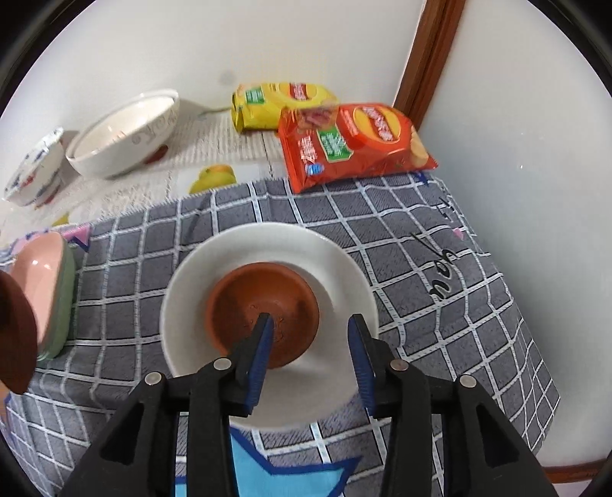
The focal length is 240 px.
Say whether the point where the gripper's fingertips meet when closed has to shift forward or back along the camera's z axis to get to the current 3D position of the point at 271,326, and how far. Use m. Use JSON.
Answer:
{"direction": "back", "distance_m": 0.022}

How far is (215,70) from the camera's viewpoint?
0.282 metres

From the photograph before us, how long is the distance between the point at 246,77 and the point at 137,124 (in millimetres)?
209

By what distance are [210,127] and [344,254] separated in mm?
315

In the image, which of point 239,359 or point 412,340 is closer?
point 239,359

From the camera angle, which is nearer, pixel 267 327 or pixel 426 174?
pixel 267 327

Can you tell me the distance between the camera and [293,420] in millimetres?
95

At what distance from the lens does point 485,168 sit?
30.6 cm

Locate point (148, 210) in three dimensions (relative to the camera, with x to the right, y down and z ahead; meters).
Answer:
(-0.177, -0.054, 0.208)

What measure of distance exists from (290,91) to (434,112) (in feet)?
1.005

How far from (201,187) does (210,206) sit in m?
0.033

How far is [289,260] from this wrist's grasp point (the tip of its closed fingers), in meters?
0.048

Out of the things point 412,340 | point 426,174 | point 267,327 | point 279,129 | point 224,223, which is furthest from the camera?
point 426,174

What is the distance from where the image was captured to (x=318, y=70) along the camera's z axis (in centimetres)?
33.5

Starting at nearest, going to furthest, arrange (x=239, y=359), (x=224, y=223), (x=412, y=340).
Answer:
(x=239, y=359) → (x=412, y=340) → (x=224, y=223)

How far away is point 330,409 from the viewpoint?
9.8 cm

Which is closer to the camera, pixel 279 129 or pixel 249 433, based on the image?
pixel 249 433

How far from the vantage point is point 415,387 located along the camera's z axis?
0.207 ft

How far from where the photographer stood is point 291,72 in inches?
12.89

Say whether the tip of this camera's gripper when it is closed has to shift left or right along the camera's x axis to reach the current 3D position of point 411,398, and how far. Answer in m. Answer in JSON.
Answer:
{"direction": "right", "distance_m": 0.030}

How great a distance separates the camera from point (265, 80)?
0.330 m

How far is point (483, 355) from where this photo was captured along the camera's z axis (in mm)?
169

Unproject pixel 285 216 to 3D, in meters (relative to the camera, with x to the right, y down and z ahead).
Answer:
(-0.025, -0.042, 0.221)

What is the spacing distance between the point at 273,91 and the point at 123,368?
38.5 cm

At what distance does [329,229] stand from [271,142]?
168 mm

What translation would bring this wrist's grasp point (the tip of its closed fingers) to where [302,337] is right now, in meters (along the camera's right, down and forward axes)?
(-0.006, 0.011, 0.010)

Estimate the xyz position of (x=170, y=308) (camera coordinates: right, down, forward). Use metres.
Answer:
(-0.080, 0.027, 0.115)
